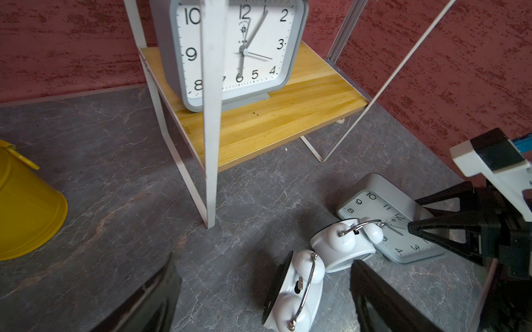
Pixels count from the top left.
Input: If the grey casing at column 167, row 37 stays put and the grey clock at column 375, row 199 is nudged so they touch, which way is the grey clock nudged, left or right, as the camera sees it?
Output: Left
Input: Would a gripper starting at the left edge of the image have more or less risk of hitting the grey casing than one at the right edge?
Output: More
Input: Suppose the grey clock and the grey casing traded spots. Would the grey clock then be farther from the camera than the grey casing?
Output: No
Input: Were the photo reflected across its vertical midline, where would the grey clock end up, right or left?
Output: Left
